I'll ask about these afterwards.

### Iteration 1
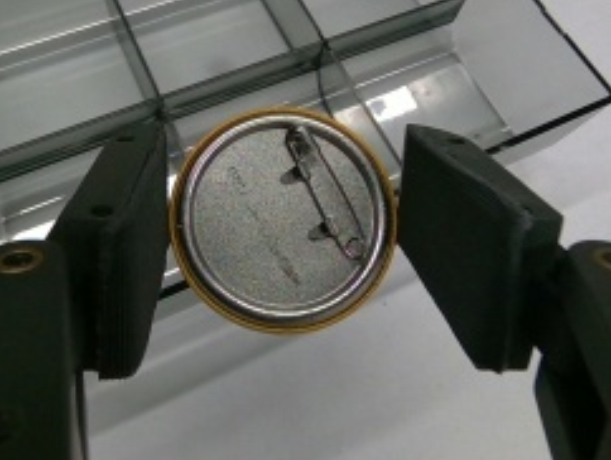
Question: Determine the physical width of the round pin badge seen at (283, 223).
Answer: 0.040 m


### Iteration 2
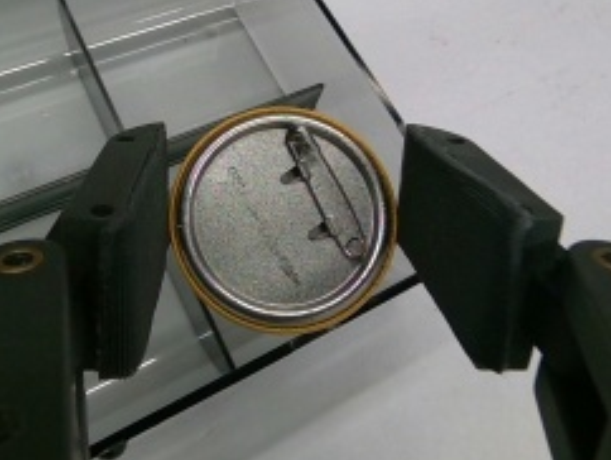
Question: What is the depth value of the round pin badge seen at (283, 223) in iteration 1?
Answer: 0.098 m

